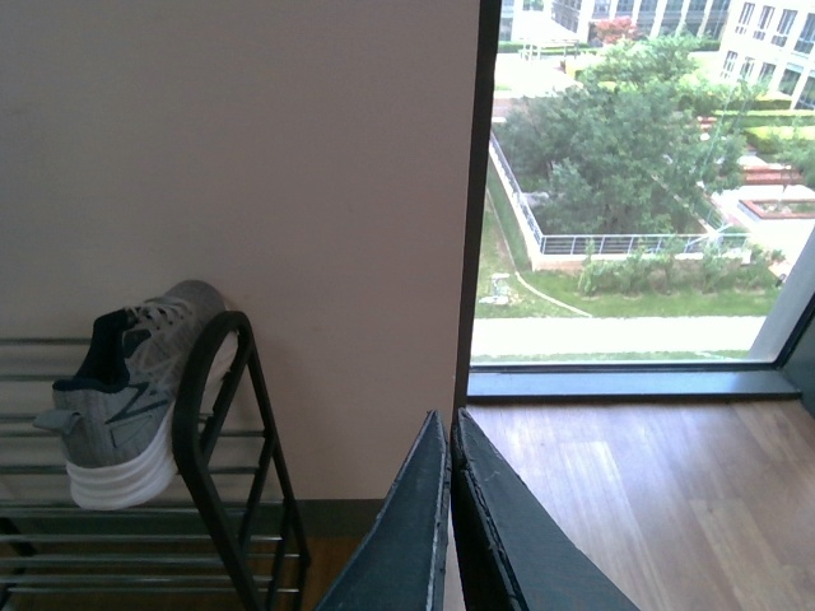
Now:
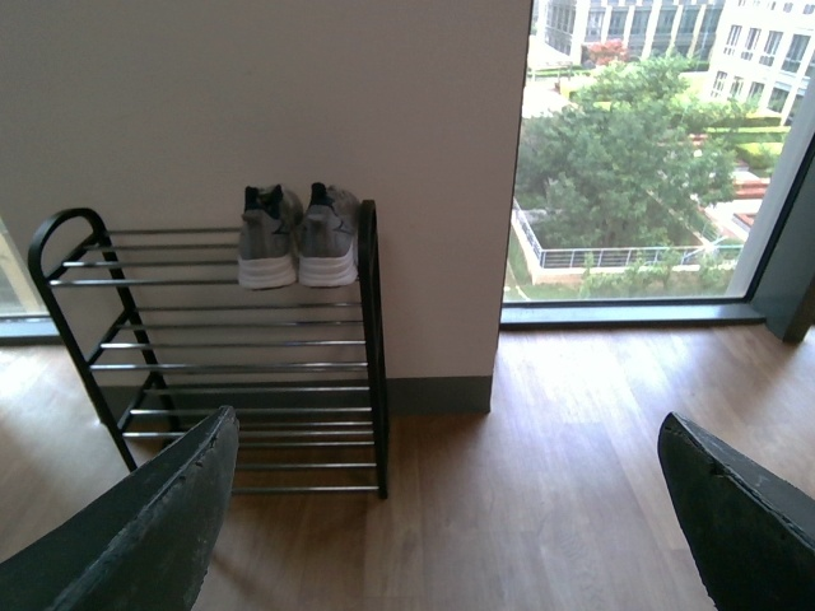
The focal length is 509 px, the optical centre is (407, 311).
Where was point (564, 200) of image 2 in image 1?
[566, 185]
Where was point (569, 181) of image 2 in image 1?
[573, 165]
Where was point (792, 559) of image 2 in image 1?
on the gripper
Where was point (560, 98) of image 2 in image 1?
[566, 78]
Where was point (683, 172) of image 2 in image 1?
[690, 159]
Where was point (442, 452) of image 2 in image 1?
hidden
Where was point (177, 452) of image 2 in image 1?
on the gripper
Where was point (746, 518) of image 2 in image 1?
on the gripper
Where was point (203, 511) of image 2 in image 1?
on the gripper
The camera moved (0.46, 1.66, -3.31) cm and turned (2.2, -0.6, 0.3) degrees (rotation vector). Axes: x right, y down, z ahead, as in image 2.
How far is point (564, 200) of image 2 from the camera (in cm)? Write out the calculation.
In image 1: (566, 185)
Lens distortion: small
Corrected for the turn = (566, 185) rotated by (-2.2, 0.6, -0.3) degrees = (570, 204)
Shift in x = 570 − 564 = 6 px, too small to triangulate
Estimated depth ≈ 125.4 cm
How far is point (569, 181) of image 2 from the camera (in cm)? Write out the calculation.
In image 1: (573, 165)
Lens distortion: small
Corrected for the turn = (573, 165) rotated by (-2.2, 0.6, -0.3) degrees = (576, 185)
Shift in x = 576 − 569 = 7 px, too small to triangulate
Estimated depth ≈ 122.8 cm
